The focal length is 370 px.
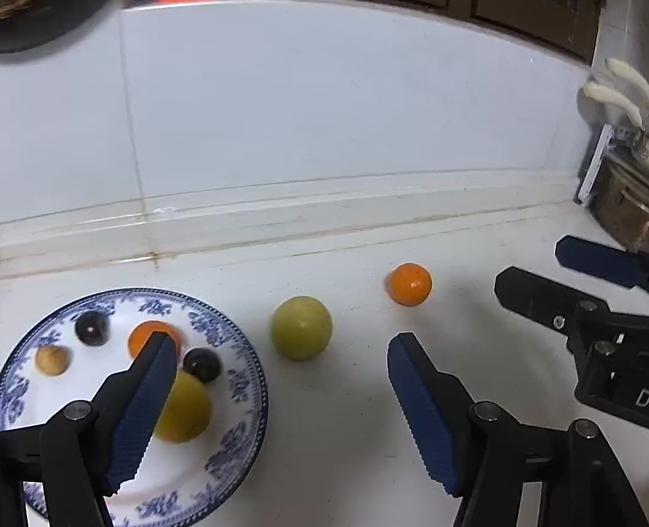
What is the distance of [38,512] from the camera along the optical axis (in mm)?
138

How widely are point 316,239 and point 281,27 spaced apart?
0.743 feet

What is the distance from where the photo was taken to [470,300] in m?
0.36

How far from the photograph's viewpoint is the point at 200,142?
315 millimetres

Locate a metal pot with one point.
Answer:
[648,207]

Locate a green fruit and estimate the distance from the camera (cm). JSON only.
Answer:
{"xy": [302, 328], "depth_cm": 26.7}

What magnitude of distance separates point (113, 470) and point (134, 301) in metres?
0.26

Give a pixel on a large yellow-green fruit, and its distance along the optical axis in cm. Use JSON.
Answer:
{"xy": [186, 407], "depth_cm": 20.1}

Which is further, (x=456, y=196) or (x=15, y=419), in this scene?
(x=456, y=196)

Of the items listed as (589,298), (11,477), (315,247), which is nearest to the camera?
(11,477)

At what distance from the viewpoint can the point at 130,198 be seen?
32.2cm

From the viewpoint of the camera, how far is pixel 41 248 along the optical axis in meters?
0.30

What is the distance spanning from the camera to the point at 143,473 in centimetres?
19.1

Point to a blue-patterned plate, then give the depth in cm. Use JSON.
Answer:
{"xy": [252, 390], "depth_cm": 24.7}

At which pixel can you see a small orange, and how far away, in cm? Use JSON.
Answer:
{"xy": [408, 283], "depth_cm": 32.9}

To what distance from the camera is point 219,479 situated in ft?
0.63

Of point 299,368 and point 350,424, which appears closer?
point 350,424

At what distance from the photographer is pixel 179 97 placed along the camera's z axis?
0.28 m

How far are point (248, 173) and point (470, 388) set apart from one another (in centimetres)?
28.6

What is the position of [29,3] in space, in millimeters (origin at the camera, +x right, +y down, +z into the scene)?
(-203, -184, 148)

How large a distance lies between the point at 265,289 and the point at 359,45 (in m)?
0.25

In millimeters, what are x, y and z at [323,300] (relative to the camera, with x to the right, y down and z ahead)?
(0, 34, 341)
